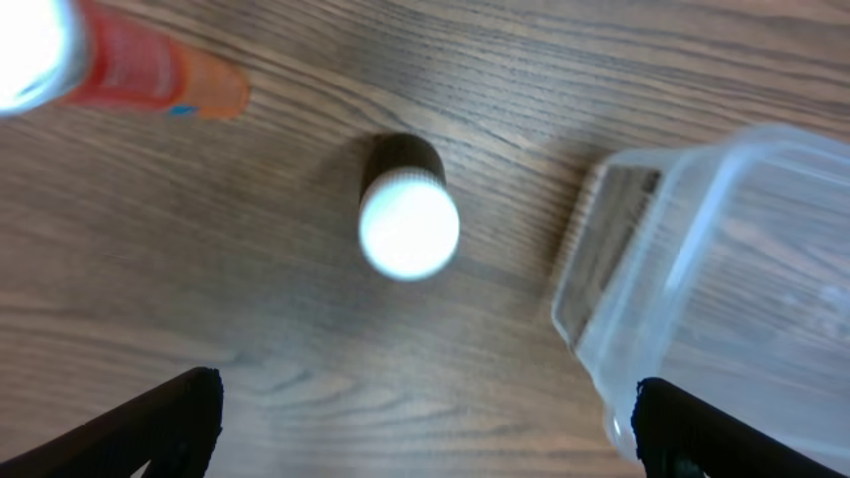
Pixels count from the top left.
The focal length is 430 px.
Tell me the gap between the fingertips and the container near (704, 286).
Answer:
Roughly 9.4 inches
